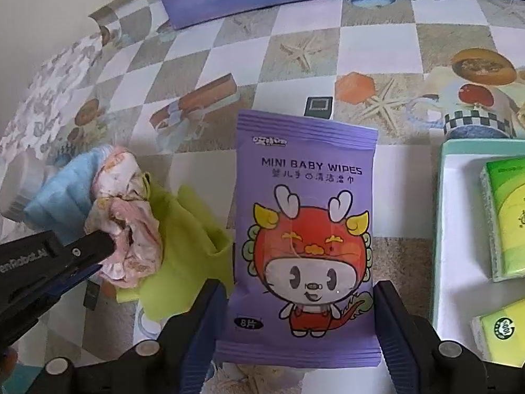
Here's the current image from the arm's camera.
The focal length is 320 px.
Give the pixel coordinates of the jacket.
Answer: This photo doesn't show any jacket.
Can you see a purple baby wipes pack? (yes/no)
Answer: yes
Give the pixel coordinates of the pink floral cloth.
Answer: (130, 235)
